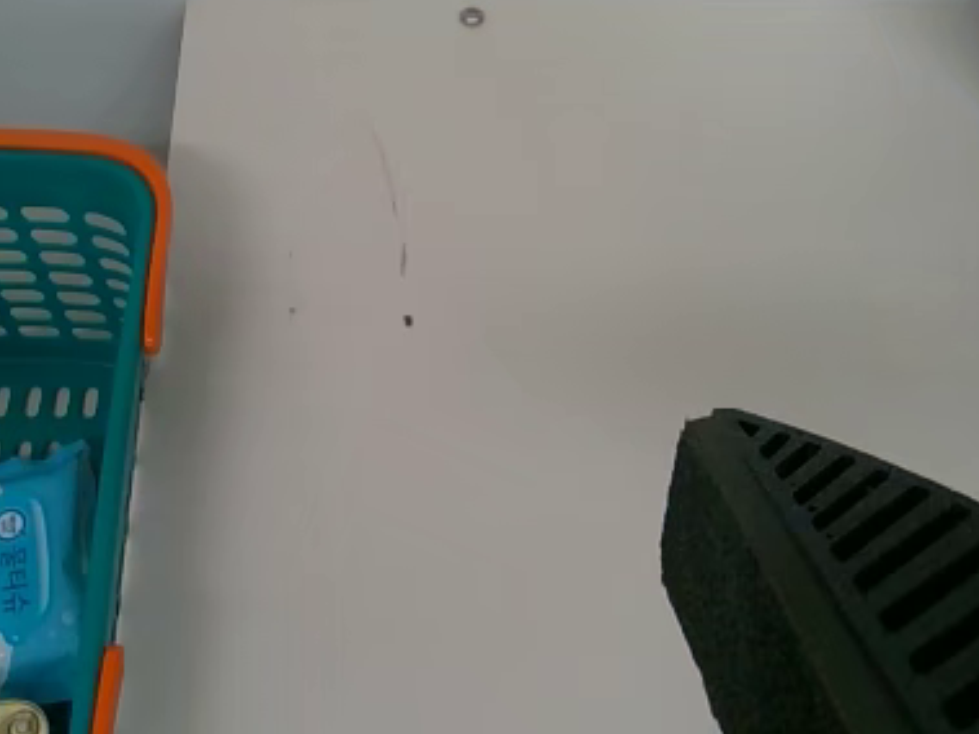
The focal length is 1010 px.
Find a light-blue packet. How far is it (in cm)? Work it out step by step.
Position in the image: (14, 515)
Edge pixels: (16, 461), (16, 696)
Size in pixels = 696 − 461 = 235 px
Physical size ≈ 13.0 cm
Distance = focal length × physical size / size in pixels = 1010 × 13.0 / 235 = 55.9 cm
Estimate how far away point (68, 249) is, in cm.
55.5
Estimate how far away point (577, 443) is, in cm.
47.3
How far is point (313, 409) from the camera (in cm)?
48.0
